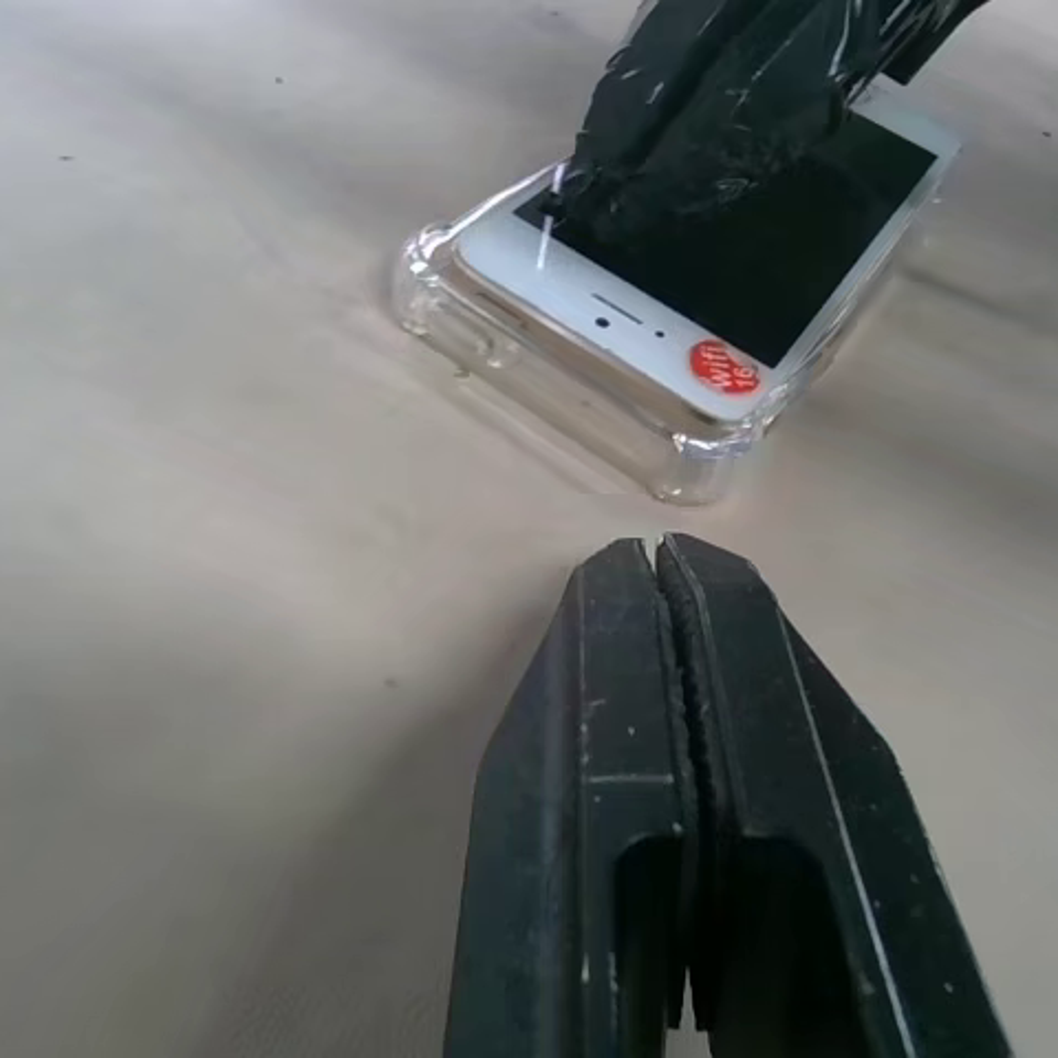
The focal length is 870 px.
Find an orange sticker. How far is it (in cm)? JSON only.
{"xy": [719, 369], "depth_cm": 12.8}
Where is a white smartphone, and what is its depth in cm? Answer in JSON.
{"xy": [710, 314], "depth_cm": 13.5}
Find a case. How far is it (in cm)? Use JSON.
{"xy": [686, 457], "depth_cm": 12.2}
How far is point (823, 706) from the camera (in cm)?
6.7
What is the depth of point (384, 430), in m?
0.113
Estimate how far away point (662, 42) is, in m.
0.132
